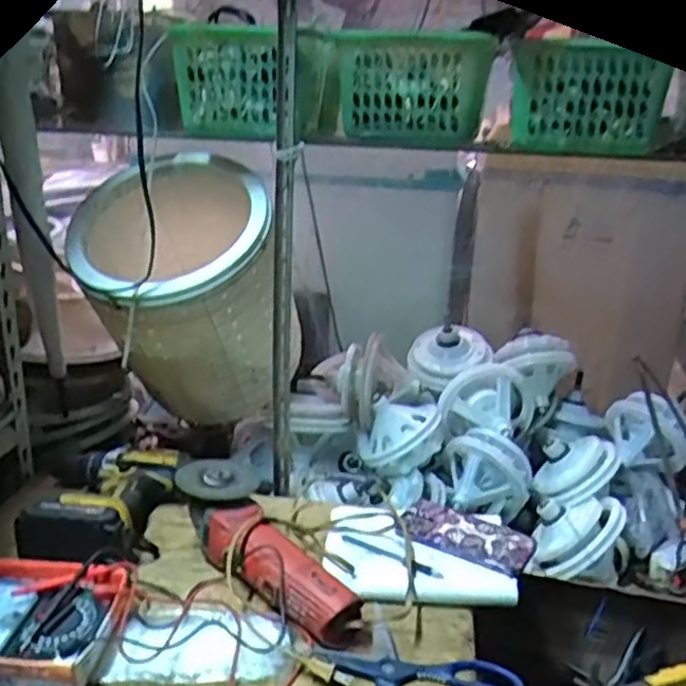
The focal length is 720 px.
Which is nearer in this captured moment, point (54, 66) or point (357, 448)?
point (54, 66)

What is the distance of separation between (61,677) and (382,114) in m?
0.696

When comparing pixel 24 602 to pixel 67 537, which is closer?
pixel 24 602

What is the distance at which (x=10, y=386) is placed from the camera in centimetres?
99.0

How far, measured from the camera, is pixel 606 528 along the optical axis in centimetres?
101.2

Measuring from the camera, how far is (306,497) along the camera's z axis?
105.7 centimetres

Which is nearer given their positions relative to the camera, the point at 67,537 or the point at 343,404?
the point at 67,537

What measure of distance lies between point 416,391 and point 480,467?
0.168m

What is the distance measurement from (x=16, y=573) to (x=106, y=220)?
51.1cm

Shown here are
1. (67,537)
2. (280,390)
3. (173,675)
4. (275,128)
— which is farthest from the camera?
(280,390)

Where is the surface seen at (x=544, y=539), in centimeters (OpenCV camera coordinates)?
(29.0, 28.2, 103.1)

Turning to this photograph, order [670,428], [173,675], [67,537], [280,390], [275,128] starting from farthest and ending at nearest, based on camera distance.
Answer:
[670,428], [280,390], [275,128], [67,537], [173,675]

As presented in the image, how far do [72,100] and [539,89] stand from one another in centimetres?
63.0

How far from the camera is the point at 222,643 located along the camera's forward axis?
0.666 m

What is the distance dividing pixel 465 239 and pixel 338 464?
558 millimetres

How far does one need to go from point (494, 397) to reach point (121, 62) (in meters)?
0.741

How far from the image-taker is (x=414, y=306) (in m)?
1.458

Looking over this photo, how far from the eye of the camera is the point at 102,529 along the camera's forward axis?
0.773 meters

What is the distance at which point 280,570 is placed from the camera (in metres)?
0.731

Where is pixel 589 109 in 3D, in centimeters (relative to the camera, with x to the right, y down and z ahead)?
(27.7, -26.3, 80.9)

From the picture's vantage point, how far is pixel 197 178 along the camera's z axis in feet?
3.496

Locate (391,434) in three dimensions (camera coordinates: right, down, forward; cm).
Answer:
(7.6, 14.4, 112.9)

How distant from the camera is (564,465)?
1.123m
